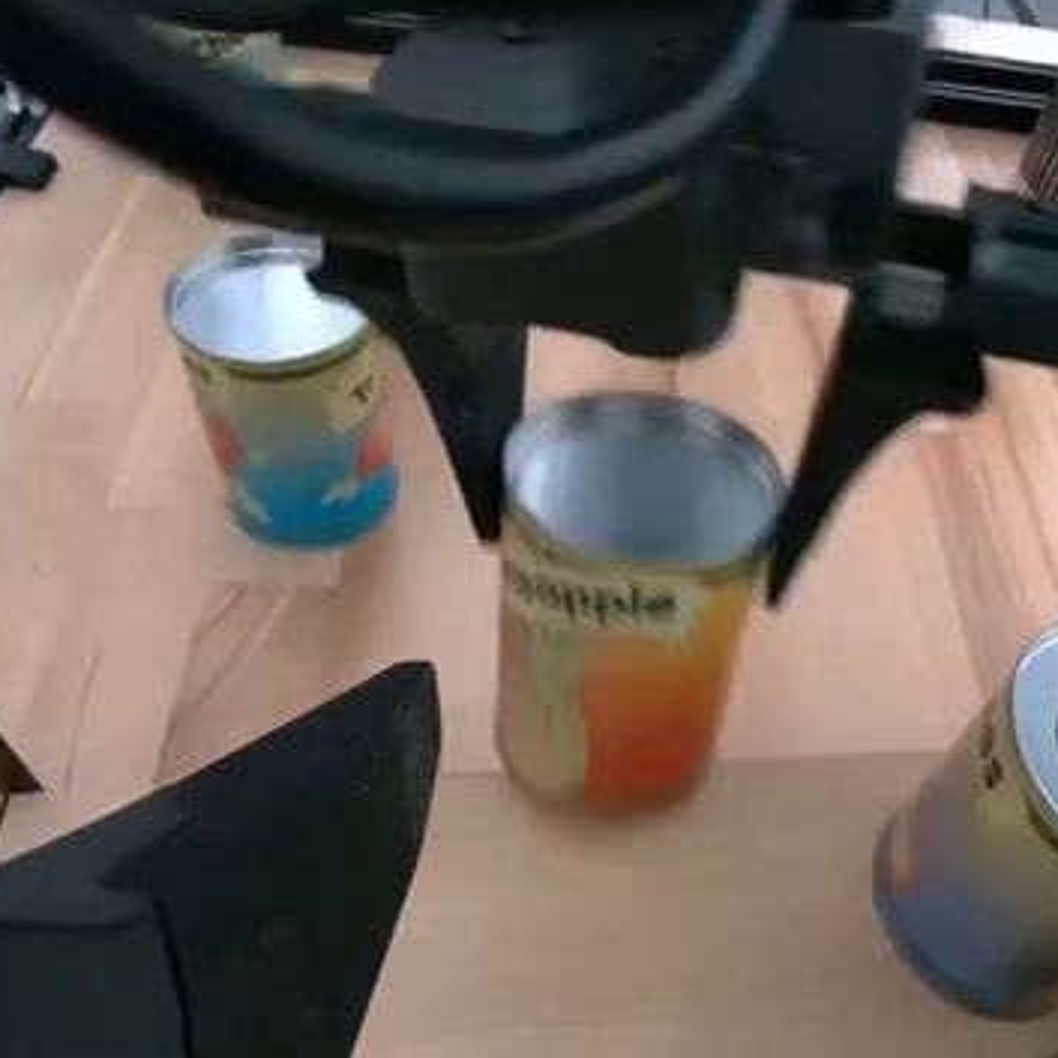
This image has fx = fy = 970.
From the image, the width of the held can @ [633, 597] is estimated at 6.1 cm.
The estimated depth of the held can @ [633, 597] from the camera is 22.0 cm.
